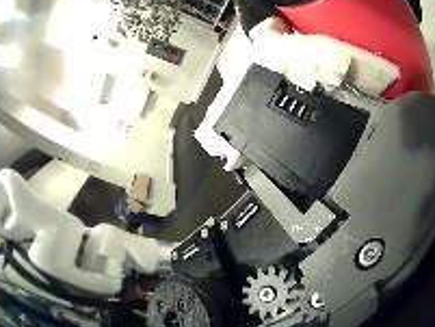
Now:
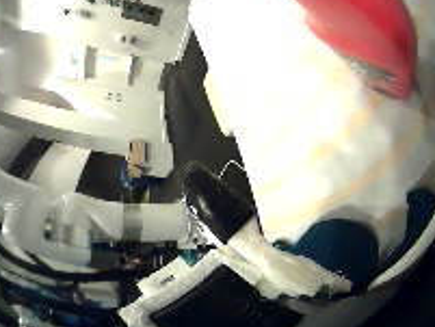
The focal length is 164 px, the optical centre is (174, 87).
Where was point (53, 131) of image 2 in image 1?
[56, 147]
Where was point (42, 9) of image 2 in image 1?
[73, 28]
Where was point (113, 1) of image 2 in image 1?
[142, 36]
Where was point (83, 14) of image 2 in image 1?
[110, 42]
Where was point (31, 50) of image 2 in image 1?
[52, 65]
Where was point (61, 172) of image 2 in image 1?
[56, 190]
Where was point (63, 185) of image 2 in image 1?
[57, 203]
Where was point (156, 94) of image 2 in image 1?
[167, 131]
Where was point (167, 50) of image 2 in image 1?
[184, 90]
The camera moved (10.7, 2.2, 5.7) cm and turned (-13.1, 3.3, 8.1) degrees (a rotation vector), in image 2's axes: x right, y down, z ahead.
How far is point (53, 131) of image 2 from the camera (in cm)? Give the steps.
In image 1: (56, 147)
Lens distortion: too large to triangulate
Estimated depth ≈ 277.0 cm
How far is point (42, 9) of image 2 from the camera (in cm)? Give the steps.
In image 1: (73, 28)
Lens distortion: too large to triangulate
Estimated depth ≈ 251.0 cm
